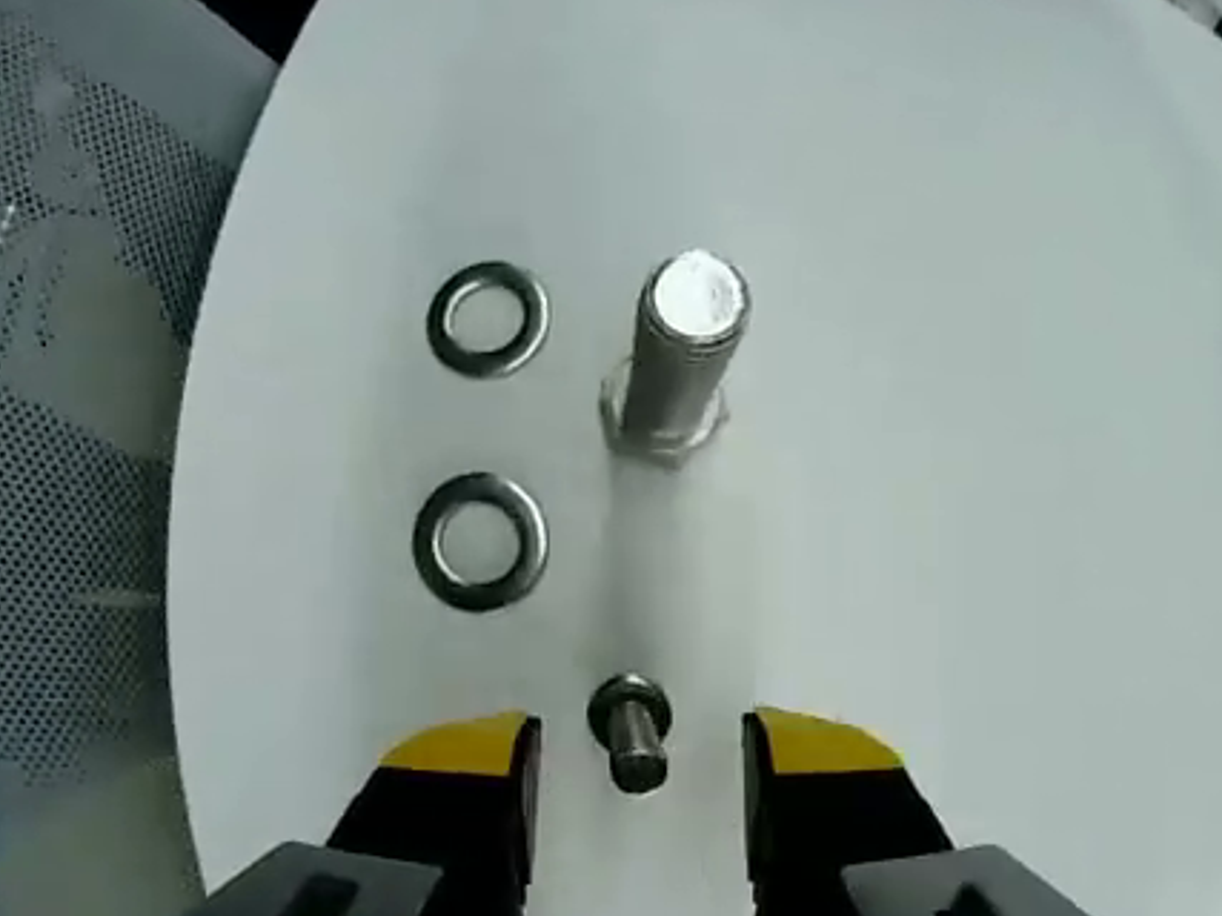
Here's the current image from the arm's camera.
the small washer @ (487,276) camera depth: 6.9 in
grip width for the small washer @ (487,276): 1.4 in
